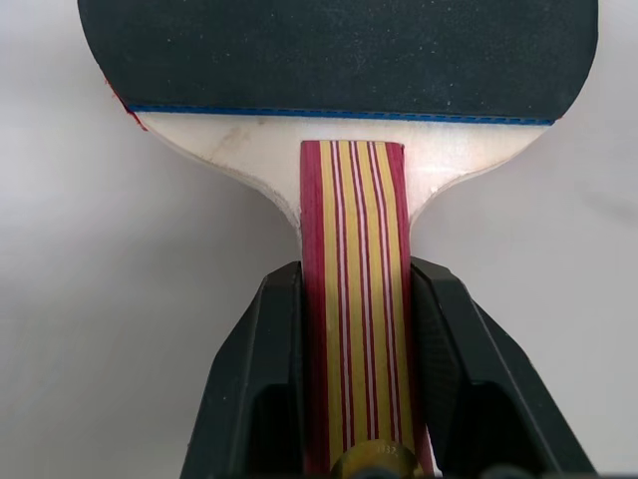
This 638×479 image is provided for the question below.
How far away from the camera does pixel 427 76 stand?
99 millimetres

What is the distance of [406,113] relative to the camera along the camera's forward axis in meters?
0.10

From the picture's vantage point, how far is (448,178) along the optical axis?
0.10 metres

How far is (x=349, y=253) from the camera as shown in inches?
3.22

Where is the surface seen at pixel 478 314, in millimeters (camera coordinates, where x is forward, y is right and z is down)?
(68, 28, 13)

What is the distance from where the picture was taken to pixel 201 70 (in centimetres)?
9.4

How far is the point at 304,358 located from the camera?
78 millimetres

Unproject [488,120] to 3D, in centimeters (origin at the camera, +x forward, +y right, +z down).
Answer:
(10.2, 4.5, -3.1)

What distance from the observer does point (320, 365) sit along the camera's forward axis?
76 millimetres

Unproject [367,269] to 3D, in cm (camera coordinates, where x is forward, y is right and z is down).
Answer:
(8.0, 1.1, 0.6)

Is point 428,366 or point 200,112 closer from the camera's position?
point 428,366

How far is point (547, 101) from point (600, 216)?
6.5 cm

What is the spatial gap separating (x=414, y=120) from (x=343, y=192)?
3.0 cm

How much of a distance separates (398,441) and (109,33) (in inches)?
4.30

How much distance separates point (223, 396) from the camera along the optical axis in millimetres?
58

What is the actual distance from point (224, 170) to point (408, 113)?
0.157 ft

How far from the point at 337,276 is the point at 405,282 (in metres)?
0.01

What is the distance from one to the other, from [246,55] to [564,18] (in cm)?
8.5

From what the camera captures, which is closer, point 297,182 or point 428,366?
point 428,366

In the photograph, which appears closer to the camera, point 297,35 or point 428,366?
point 428,366

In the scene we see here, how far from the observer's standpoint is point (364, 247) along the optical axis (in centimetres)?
8.2
